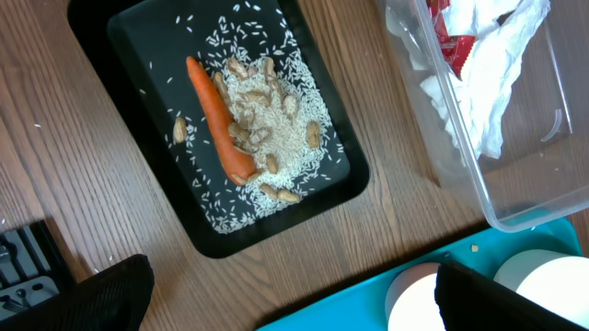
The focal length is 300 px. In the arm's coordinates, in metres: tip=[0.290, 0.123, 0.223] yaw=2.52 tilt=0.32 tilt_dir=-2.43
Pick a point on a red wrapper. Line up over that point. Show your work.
Red wrapper: at (456, 45)
Spot straight below the gripper: (278, 167)
Error right in the picture ≈ 0.156 m
Error up in the picture ≈ 0.118 m
Picture right, in the arm's axes = (cos(yaw), sin(yaw)) = (cos(2.52), sin(2.52)) = (-0.813, 0.582)
Picture up, in the arm's axes = (-sin(yaw), cos(yaw)) = (-0.582, -0.813)
Move = error right × picture right + error up × picture up = 0.156 × (-0.813, 0.582) + 0.118 × (-0.582, -0.813) = (-0.196, -0.005) m
Goal = tip + move = (0.290, 0.123) + (-0.196, -0.005) = (0.094, 0.118) m
Distance to move = √((-0.196)² + (-0.005)²) = 0.196 m
Lined up already (within 0.02 m)? 0.196 ≥ 0.02, so no
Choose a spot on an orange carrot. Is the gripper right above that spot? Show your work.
Orange carrot: at (237, 164)
Spot straight below the gripper: (278, 167)
Error right in the picture ≈ -0.042 m
Error up in the picture ≈ 0.005 m
Picture right, in the arm's axes = (cos(yaw), sin(yaw)) = (cos(2.52), sin(2.52)) = (-0.813, 0.582)
Picture up, in the arm's axes = (-sin(yaw), cos(yaw)) = (-0.582, -0.813)
Move = error right × picture right + error up × picture up = -0.042 × (-0.813, 0.582) + 0.005 × (-0.582, -0.813) = (0.031, -0.029) m
Goal = tip + move = (0.290, 0.123) + (0.031, -0.029) = (0.321, 0.094) m
Distance to move = √(0.031² + (-0.029)²) = 0.042 m
Lined up (within 0.02 m)? 0.042 ≥ 0.02, so no
